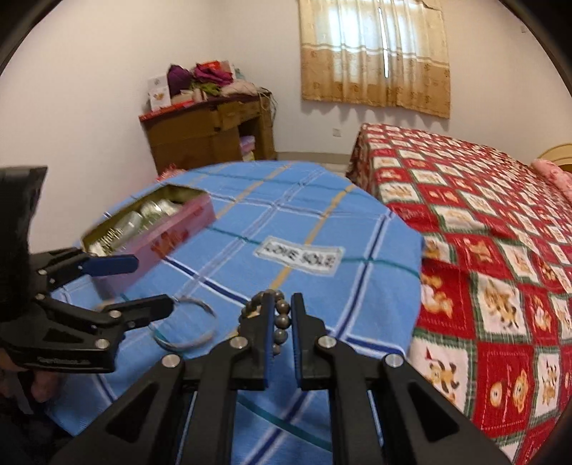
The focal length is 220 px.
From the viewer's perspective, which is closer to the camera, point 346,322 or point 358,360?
point 358,360

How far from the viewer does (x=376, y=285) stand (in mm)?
169

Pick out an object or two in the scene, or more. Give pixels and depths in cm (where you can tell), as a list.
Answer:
- cloth-covered table [322, 215]: 28.7 cm
- pink tin [172, 233]: 26.2 cm
- bead bracelet [282, 320]
- wooden cabinet [200, 136]: 116.2 cm

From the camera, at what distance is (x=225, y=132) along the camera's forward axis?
1241 millimetres

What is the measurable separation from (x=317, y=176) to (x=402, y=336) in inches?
12.73

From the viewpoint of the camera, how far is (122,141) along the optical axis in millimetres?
1035

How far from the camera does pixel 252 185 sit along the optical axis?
394mm

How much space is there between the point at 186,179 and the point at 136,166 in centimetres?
113.2

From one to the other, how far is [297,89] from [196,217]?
84.02 inches

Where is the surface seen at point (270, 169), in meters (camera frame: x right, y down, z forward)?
(-0.019, -0.158, 0.447)

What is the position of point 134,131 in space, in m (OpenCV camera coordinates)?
(-0.980, -0.763, 1.107)

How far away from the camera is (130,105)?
990 millimetres

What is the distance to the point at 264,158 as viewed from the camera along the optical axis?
6.667ft

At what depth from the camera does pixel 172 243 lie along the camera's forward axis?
267 millimetres

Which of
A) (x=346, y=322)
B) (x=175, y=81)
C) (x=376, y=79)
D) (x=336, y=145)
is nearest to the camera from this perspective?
(x=346, y=322)

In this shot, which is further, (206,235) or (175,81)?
(175,81)

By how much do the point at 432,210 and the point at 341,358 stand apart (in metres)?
0.34

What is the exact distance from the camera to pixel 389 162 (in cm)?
50.5
